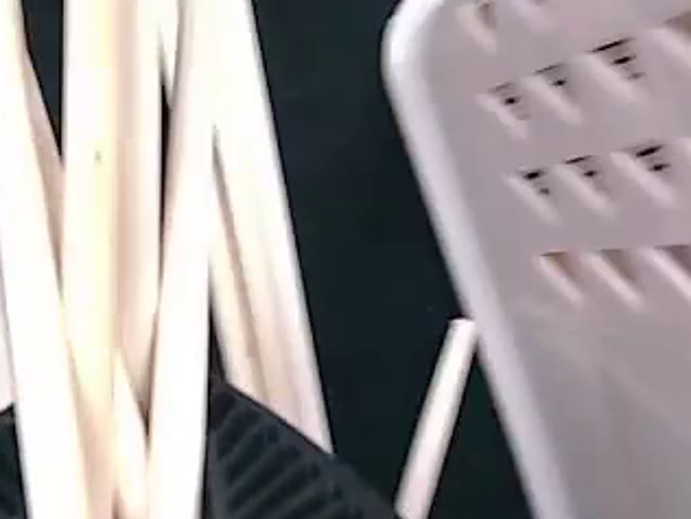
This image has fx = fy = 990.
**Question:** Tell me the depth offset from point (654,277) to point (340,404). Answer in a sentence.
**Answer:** Point (340,404) is 3.9 cm farther back.

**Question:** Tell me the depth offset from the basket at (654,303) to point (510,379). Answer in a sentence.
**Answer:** Point (510,379) is 4.7 cm farther back.

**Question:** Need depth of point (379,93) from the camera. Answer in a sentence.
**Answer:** Point (379,93) sits about 20.4 cm away.

